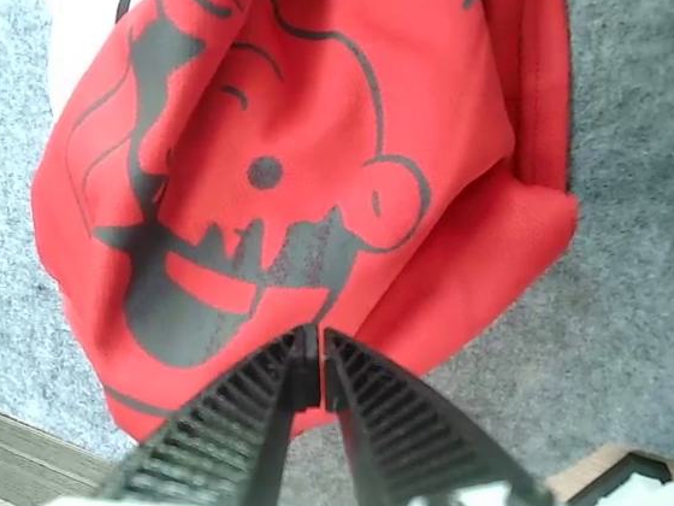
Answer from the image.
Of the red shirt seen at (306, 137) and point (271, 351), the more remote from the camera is the red shirt seen at (306, 137).
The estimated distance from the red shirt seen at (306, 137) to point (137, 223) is 0.052 metres.
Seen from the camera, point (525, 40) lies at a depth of 0.192 metres.
